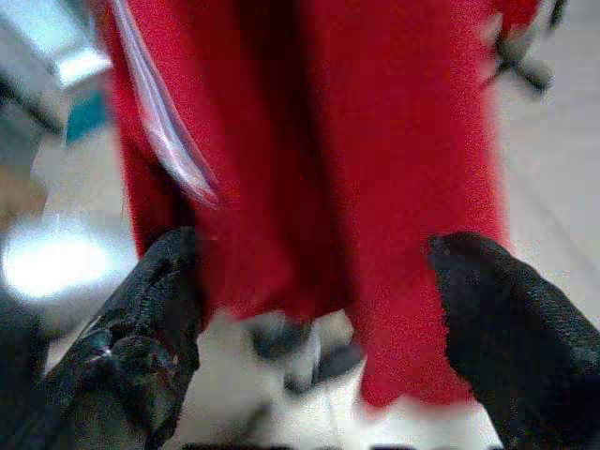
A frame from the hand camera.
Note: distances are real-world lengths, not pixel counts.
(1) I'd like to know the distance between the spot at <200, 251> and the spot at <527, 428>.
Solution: 7.1 cm.
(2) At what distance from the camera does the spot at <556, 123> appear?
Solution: 88.3 cm.
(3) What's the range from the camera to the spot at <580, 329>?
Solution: 6.1 cm.
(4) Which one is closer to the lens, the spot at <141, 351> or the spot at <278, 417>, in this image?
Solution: The spot at <141, 351>.
